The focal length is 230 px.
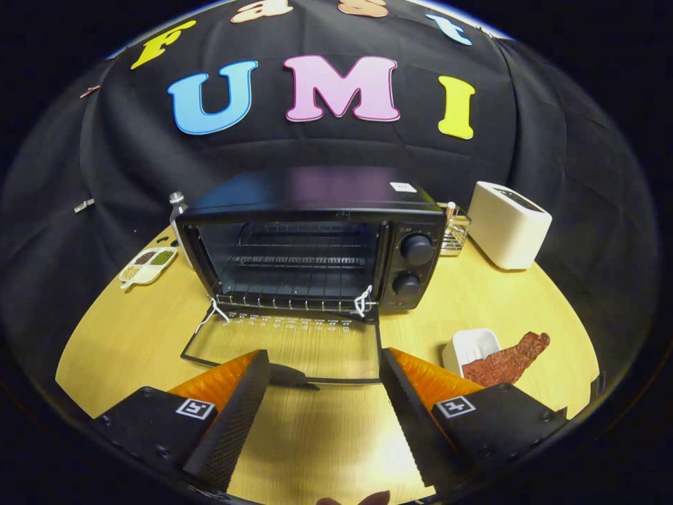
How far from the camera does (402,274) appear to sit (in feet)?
0.905

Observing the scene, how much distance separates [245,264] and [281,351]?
195 mm

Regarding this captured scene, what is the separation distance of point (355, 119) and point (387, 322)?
64.8cm

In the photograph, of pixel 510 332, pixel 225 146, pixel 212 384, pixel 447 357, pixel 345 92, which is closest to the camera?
pixel 212 384

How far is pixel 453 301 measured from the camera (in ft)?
1.126

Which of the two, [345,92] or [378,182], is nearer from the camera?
[378,182]

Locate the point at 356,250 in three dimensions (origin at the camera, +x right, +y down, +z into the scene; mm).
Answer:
(37, -5, 419)

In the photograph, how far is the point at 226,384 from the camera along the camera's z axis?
0.086 meters

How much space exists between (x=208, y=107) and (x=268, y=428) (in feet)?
2.979

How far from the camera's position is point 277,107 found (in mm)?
551

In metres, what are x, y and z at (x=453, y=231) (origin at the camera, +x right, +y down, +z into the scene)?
(0.258, -0.054, 0.456)

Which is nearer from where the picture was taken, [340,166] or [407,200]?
[407,200]

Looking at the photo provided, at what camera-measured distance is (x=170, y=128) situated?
51.7 centimetres

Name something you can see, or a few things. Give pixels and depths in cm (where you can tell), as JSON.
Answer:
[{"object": "wooden table", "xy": [500, 294], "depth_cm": 34.9}, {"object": "black toaster oven", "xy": [317, 245], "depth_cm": 43.3}, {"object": "white toaster", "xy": [507, 225], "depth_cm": 36.1}, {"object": "small wire holder", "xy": [456, 228]}, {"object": "small white dish", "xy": [470, 347], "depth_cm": 24.9}, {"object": "small bottle", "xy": [178, 207], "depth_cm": 36.1}]

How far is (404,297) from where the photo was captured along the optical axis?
0.293 metres

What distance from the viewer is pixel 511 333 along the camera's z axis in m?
0.273

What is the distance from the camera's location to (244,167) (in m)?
0.660

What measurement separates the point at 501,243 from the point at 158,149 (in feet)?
3.491
